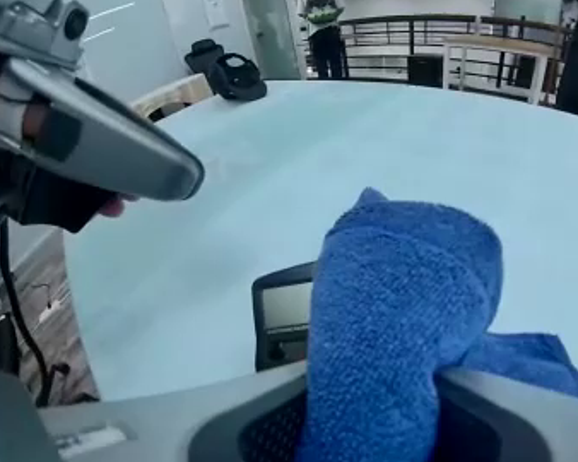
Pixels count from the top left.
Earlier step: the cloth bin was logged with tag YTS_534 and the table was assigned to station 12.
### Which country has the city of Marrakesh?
Morocco

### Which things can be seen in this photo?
A blue cloth, a pale table, grey and black gripper parts, a black cap-like item, a railing, and a person in the background.

### Could you estimate how far the point at <370, 266> is from the camera?
7.3 cm.

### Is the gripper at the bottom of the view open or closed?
It looks partly open, with the blue cloth between its jaws.

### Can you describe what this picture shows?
A wrist or gripper camera looks over a pale round-edged table, with a blue towel-like cloth at the gripper in front, another grey device at the left, and a railing and a person in the background.

### The point at <271, 298> vs the blue cloth seen at <389, 302>, which is nearer the lens?
The blue cloth seen at <389, 302>.

### What depth would a depth sensor at the camera report for the point at <500, 89>?
222.5 cm.

### Which one is more distant from the lens: the point at <144, 279> or the point at <313, 353>?
The point at <144, 279>.

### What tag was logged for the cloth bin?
The cloth bin's tag was YTS_534.

